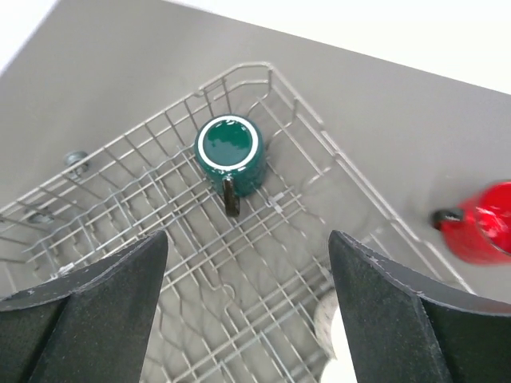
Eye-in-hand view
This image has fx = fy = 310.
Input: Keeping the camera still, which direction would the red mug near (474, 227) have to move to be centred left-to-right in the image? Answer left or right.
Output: left
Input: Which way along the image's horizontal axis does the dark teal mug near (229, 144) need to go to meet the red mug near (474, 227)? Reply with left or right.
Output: right
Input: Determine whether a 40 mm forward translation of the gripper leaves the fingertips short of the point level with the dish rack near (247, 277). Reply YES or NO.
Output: YES
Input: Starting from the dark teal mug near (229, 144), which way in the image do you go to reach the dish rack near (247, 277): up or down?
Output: down
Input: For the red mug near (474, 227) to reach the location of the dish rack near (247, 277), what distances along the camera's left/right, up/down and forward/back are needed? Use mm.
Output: left by 248 mm / down by 72 mm / forward by 74 mm
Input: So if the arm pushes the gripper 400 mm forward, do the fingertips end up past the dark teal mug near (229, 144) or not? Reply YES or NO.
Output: YES
